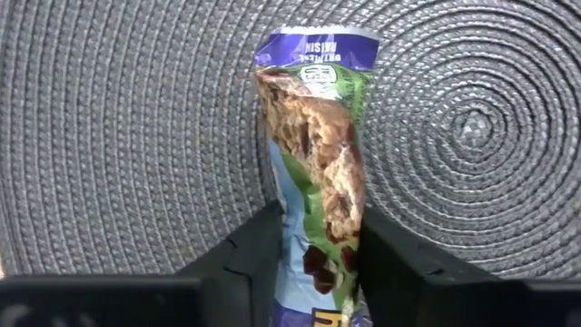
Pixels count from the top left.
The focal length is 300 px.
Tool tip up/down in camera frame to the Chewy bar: Up.
